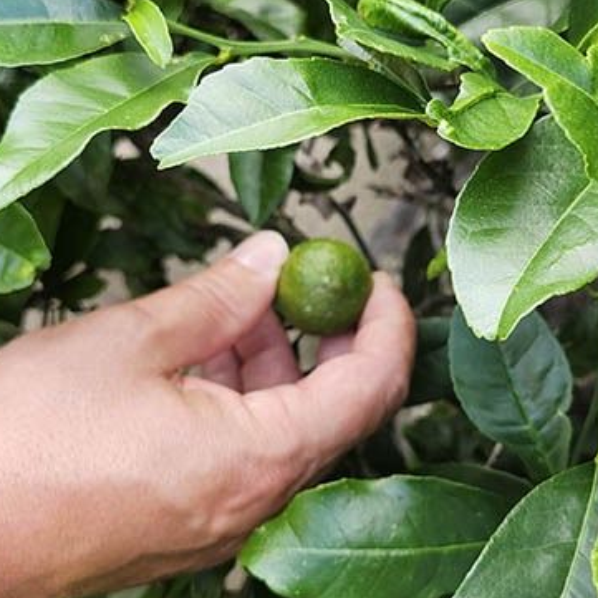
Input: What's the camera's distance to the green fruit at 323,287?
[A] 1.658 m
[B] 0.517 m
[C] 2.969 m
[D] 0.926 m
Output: B
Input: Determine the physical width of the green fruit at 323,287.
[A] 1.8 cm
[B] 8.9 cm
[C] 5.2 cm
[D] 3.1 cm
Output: D
